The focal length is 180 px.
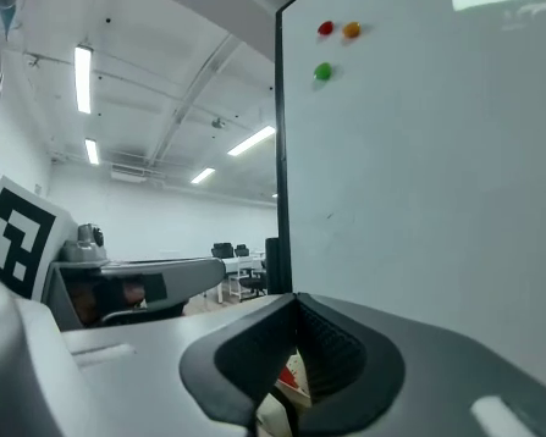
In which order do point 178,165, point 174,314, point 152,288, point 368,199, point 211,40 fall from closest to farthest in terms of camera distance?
1. point 152,288
2. point 174,314
3. point 368,199
4. point 211,40
5. point 178,165

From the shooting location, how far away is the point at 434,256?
0.119m

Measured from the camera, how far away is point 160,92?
2.188 metres

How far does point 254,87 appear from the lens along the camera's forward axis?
2.541 meters

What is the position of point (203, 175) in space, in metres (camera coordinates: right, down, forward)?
(-1.732, -1.042, 4.439)

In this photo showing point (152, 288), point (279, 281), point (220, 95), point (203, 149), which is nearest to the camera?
point (152, 288)

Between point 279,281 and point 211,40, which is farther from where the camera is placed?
point 211,40

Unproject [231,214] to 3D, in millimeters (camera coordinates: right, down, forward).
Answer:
(-1227, -119, 5480)

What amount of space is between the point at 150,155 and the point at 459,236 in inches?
207.04

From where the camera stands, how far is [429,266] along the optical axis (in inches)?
4.79

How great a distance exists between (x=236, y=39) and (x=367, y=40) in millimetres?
2349

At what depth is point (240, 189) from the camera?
17.840ft

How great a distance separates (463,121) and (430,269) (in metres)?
0.134

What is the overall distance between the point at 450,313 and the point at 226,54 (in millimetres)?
2771

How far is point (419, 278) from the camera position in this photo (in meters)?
0.127

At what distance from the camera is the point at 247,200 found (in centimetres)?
556.8

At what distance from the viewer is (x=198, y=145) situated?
13.391 feet

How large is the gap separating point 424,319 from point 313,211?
0.529 feet

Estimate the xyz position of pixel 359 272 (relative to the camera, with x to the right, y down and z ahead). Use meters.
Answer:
(0.086, 0.056, 0.170)

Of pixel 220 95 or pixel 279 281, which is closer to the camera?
pixel 279 281

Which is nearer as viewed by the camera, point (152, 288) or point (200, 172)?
point (152, 288)

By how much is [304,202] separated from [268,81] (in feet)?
9.920

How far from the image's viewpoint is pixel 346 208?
18.4cm
